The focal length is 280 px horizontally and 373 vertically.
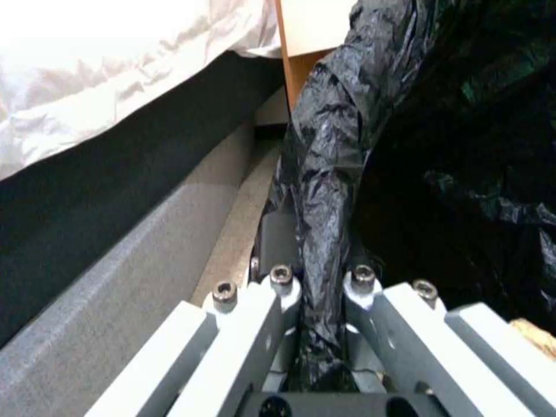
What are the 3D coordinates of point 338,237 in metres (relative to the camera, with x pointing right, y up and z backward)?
(0.021, -0.008, -0.099)

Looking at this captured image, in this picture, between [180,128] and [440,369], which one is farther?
[180,128]

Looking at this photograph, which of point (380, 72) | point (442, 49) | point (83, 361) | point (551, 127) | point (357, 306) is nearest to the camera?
point (357, 306)

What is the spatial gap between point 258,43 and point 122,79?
0.40 meters

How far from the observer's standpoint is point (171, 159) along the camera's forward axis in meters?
0.51

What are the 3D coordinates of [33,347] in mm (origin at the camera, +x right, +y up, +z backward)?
(-267, -115, -308)

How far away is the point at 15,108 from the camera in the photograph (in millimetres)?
262

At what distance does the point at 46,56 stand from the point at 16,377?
0.24m

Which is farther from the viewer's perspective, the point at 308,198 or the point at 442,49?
the point at 442,49

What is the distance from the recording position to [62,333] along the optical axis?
0.33 meters

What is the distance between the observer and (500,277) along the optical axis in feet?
0.71

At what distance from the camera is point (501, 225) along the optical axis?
0.680 feet

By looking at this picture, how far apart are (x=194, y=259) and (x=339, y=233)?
0.54 meters

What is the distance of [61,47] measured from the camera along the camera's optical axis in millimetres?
287

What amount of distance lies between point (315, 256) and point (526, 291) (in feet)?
0.67

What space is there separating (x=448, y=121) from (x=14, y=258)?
419 millimetres

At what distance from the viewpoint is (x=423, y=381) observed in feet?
0.23

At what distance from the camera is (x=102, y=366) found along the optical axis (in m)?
0.37

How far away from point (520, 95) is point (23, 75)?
393mm

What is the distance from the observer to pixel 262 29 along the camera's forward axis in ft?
2.27

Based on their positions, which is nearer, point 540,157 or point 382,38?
point 382,38

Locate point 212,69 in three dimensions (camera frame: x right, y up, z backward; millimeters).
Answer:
(-131, 210, -573)

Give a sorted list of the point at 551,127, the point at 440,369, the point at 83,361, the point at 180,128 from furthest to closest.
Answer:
the point at 180,128
the point at 83,361
the point at 551,127
the point at 440,369
